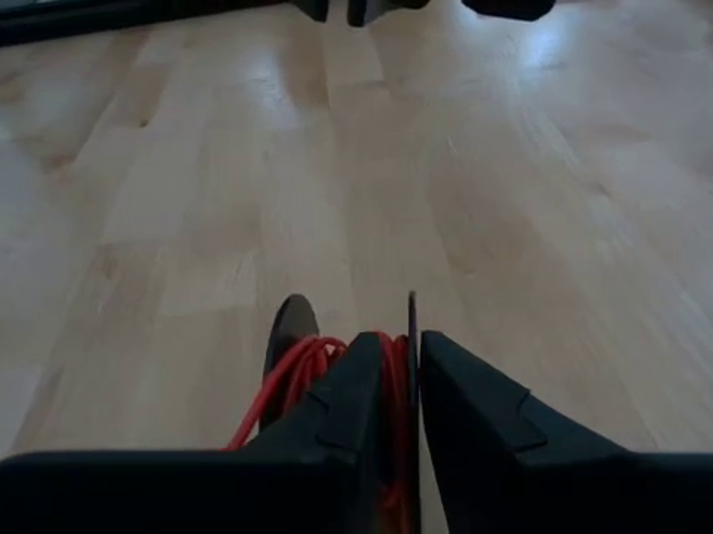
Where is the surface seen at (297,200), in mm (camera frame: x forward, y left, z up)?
(259, 32, 35)

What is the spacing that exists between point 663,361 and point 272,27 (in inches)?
17.21

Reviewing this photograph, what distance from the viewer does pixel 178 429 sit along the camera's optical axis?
0.17 meters

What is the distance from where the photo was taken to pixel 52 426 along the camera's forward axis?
0.17 m

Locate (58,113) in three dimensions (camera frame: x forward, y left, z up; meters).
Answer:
(0.374, 0.234, 0.121)

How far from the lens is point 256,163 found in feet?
0.95

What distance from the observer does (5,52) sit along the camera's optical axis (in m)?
0.49

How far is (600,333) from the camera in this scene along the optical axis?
7.10 inches

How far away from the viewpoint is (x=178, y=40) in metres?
0.47

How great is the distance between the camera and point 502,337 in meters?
0.18

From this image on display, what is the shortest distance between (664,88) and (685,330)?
0.20 metres

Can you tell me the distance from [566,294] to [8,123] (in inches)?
16.39

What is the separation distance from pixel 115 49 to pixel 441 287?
43.8cm

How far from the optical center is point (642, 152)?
259 mm

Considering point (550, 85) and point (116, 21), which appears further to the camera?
point (116, 21)

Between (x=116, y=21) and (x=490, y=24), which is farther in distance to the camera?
(x=116, y=21)

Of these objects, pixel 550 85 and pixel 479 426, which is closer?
pixel 479 426
